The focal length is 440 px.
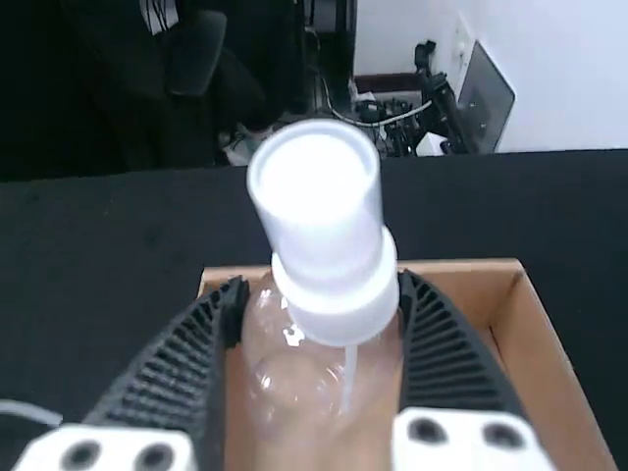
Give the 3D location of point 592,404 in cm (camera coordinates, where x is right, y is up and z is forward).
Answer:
(14.3, -8.9, 22.5)

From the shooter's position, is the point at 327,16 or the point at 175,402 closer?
the point at 175,402

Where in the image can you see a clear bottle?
(303,373)

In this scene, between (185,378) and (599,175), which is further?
(599,175)

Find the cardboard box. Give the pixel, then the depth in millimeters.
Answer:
[530, 304], 217 millimeters

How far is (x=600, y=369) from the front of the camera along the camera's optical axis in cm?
23.6

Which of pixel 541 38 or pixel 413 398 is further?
pixel 541 38

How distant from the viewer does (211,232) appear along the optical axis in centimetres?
32.7

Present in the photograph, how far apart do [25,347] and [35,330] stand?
1.2cm

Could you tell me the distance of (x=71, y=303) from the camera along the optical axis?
0.29 metres

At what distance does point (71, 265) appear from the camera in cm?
31.3

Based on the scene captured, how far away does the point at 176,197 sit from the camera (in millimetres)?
355

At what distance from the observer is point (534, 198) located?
0.33m

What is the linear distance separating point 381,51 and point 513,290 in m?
1.50

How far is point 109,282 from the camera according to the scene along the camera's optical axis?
30.1 centimetres

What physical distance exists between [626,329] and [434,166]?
17.5 centimetres

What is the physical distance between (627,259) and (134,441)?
0.31m

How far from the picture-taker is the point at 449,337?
0.11 meters

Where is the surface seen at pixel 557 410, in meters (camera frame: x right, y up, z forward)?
(0.109, -0.079, 0.195)
